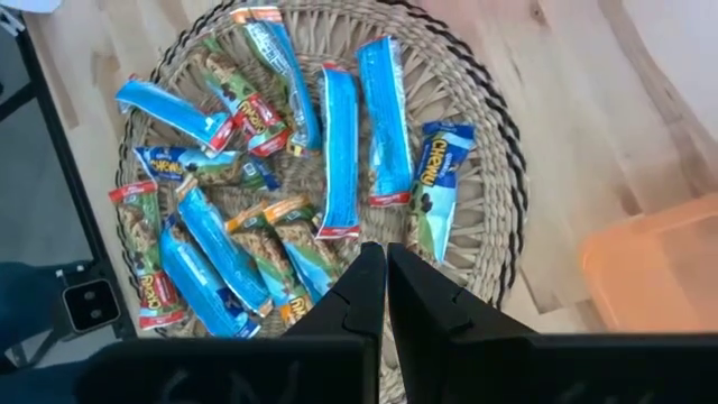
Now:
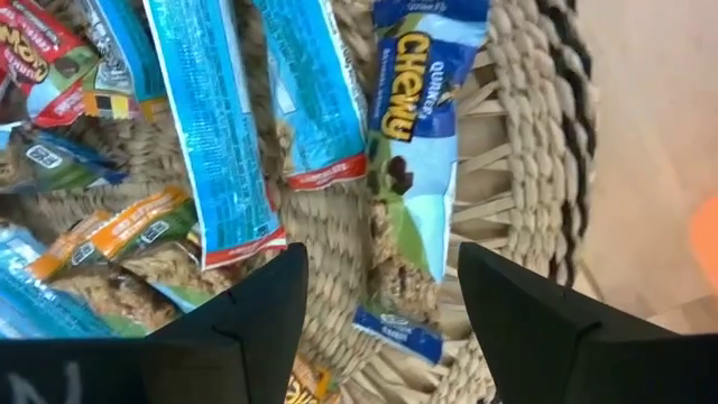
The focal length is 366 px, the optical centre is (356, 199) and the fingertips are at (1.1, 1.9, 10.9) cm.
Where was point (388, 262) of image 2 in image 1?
[414, 246]
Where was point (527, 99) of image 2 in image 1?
[494, 176]
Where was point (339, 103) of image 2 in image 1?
[402, 165]
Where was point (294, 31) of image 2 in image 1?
[388, 130]
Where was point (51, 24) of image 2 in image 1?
[270, 109]
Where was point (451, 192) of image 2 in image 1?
[451, 217]
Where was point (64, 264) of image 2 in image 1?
[239, 226]
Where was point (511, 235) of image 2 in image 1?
[481, 247]
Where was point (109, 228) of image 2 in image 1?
[271, 209]
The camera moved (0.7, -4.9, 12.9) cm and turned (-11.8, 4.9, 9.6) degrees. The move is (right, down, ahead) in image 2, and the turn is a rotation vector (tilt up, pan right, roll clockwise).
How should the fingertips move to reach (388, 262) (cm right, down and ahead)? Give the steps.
Match in image 1: (414, 246)
Lens distortion: small
With the camera's turn undone = (414, 246) rotated by (11.8, -4.9, -9.6) degrees = (383, 163)
Parallax in y = 163 - 262 = -99 px
Pixels from centre = 163 - 199 = -36 px
Depth = (focal length * move down - pixels from centre * move ahead) / parallax = (366 * (-4.9) - (-36) * 12.9) / (-99) = (-1793.4 - (-464.4)) / (-99) = -1329 / (-99) = 13.4 cm
Right of the camera = (x - centre x) * depth / focal length = (388 - 356) * 13.4 / 366 = 1.2 cm
Down from the camera = (y - centre y) * depth / focal length = (262 - 199) * 13.4 / 366 = 2.3 cm
From the fingertips = (right, down, depth) - fingertips = (1.2, 2.3, 13.4) - (1.1, 1.9, 10.9) = (0.1, 0.4, 2.5) cm
Would the fingertips close on that exact spot? no
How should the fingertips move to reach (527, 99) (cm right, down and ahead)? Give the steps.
Match in image 1: (494, 176)
Lens distortion: small
With the camera's turn undone = (494, 176) rotated by (11.8, -4.9, -9.6) degrees = (452, 79)
Parallax in x = 452 - 527 = -75 px
Pixels from centre = 452 - 356 = 96 px
Depth = (focal length * move right - pixels from centre * move ahead) / parallax = (366 * 0.7 - 96 * 12.9) / (-75) = (256.2 - 1238.4) / (-75) = -982.2 / (-75) = 13.1 cm
Right of the camera = (x - centre x) * depth / focal length = (527 - 356) * 13.1 / 366 = 6.1 cm
Down from the camera = (y - centre y) * depth / focal length = (99 - 199) * 13.1 / 366 = -3.6 cm
From the fingertips = (right, down, depth) - fingertips = (6.1, -3.6, 13.1) - (1.1, 1.9, 10.9) = (5.0, -5.5, 2.2) cm
Would the fingertips close on that exact spot? no
